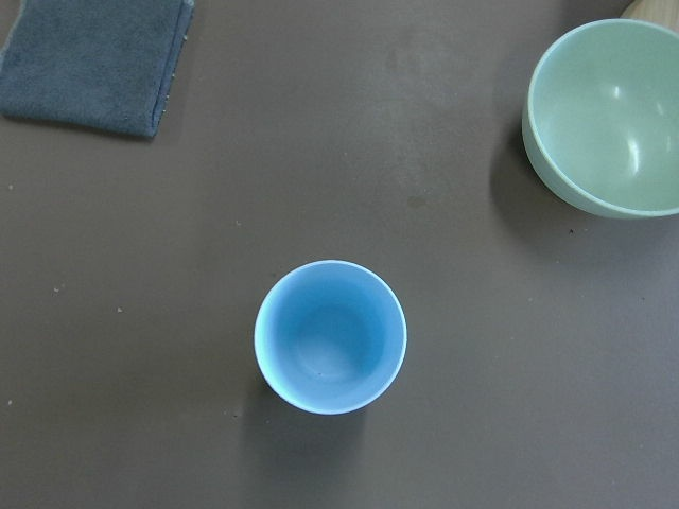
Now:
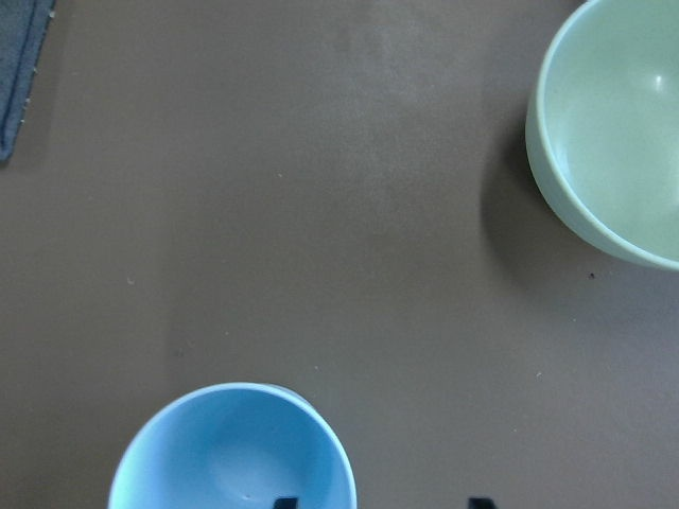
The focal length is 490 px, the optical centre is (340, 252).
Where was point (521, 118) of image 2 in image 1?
[520, 116]
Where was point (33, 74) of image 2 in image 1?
[172, 78]
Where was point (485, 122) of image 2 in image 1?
[494, 120]
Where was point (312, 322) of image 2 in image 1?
[366, 256]
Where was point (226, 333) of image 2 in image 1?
[305, 261]
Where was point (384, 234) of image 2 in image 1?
[419, 197]
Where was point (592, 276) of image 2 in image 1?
[571, 231]
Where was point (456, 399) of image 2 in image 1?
[470, 314]
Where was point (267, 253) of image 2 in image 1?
[335, 207]
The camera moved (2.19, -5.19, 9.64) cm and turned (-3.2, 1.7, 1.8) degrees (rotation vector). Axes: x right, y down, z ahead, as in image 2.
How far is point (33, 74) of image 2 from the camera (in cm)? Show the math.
Match in image 1: (172, 78)
Lens distortion: small
With the camera's turn undone = (172, 78) rotated by (3.2, -1.7, -1.8) degrees = (146, 50)
Disparity in x = 146 − 33 = 113 px
Pixels from centre = 146 − 340 = -194 px
Depth = (focal length × move right − pixels from centre × move ahead) / disparity = (490 × 2.19 − (-194) × 9.64) / 113 = (1073.1 − (-1870.16)) / 113 = 2943.26 / 113 = 26.0 cm
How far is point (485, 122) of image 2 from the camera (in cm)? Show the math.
Match in image 1: (494, 120)
Lens distortion: small
With the camera's turn undone = (494, 120) rotated by (3.2, -1.7, -1.8) degrees = (476, 87)
Disparity in y = 87 − 122 = -35 px
Pixels from centre = 87 − 252 = -165 px
Depth = (focal length × move down − pixels from centre × move ahead) / disparity = (490 × (-5.19) − (-165) × 9.64) / (-35) = (-2543.1 − (-1590.6)) / (-35) = -952.5 / (-35) = 27.2 cm
